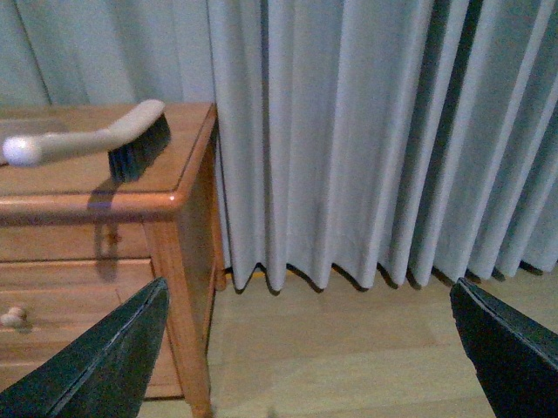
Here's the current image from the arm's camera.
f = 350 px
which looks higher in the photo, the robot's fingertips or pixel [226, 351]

The robot's fingertips

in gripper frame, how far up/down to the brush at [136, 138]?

Down: 6.7 centimeters

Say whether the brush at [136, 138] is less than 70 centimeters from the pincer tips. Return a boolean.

True

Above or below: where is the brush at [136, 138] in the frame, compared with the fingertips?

Above

